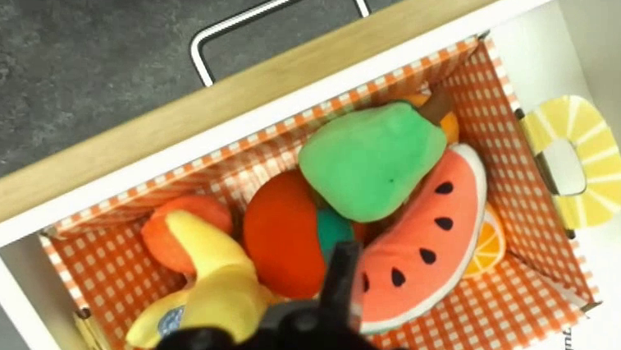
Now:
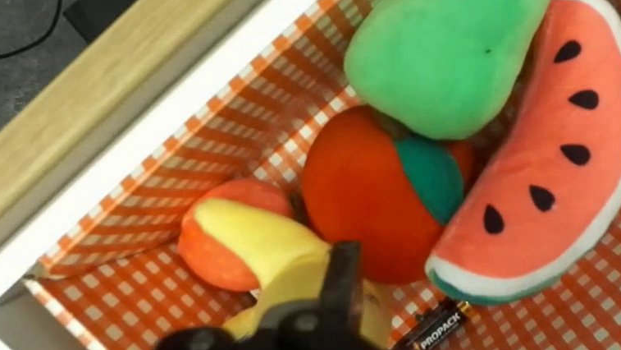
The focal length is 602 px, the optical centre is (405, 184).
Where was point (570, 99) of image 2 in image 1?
[435, 220]
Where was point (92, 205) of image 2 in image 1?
[102, 199]
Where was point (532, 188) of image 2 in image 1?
[394, 269]
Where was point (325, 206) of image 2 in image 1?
[257, 237]
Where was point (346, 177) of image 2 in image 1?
[278, 223]
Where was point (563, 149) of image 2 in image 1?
[421, 250]
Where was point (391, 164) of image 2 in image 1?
[310, 225]
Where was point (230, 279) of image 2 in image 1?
[174, 263]
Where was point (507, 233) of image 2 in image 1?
[370, 293]
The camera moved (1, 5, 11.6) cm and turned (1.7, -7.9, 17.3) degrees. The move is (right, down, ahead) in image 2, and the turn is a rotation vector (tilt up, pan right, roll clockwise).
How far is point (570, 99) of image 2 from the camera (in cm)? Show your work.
Match in image 1: (435, 220)
Lens distortion: small
Corrected for the turn = (435, 220) rotated by (-1.7, 7.9, -17.3) degrees = (531, 215)
Shift in y = 215 − 99 = 116 px
Pixels from centre = 215 − 184 = 31 px
Depth = (focal length × move down − pixels from centre × move ahead) ÷ shift = (602 × 5 − 31 × 11.6) ÷ 116 = (3010 − 359.6) ÷ 116 = 2650.4 ÷ 116 = 22.8 cm
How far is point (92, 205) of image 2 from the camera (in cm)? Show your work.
Match in image 1: (102, 199)
Lens distortion: small
Corrected for the turn = (102, 199) rotated by (-1.7, 7.9, -17.3) degrees = (217, 288)
Shift in x = 217 − 92 = 125 px
Pixels from centre = 217 − 405 = -188 px
Depth = (focal length × move right − pixels from centre × move ahead) ÷ shift = (602 × 1 − (-188) × 11.6) ÷ 125 = (602 − (-2180.8)) ÷ 125 = 2782.8 ÷ 125 = 22.3 cm
